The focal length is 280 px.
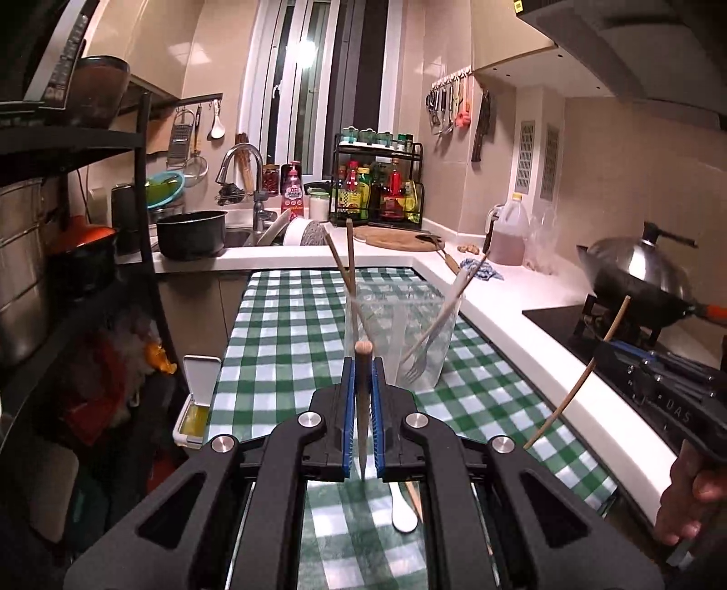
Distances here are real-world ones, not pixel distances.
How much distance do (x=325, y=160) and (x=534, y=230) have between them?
3.287 ft

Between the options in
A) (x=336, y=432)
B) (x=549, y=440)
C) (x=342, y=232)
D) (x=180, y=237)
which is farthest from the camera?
(x=342, y=232)

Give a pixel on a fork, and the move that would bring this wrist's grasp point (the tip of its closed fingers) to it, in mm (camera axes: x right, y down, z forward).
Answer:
[420, 358], offset (76, 51, 238)

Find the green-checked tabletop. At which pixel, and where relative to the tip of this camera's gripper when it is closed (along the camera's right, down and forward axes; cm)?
(282,327), offset (-15.7, 2.7, 38.9)

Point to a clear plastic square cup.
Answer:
[404, 336]

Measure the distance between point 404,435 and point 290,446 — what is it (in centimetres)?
3.3

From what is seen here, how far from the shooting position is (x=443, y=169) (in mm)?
1030

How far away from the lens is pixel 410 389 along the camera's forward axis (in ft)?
1.270

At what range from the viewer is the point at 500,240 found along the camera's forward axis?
2.774ft

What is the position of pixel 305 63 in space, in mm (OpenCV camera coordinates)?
(-297, -1171, 1025)

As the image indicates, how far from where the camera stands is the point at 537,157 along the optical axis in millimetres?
771

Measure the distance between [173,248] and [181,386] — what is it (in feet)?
1.628

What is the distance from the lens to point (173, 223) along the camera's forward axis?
0.567 metres

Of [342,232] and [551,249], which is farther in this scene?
[342,232]

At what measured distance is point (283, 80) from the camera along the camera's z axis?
105.1 centimetres

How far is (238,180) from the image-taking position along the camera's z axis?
1189 mm

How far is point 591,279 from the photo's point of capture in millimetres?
445

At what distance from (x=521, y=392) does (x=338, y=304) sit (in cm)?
42.0

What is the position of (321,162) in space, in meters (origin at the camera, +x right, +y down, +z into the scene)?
(-0.211, -0.658, 1.266)

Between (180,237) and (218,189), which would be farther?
(218,189)

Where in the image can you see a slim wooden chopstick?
(362, 408)
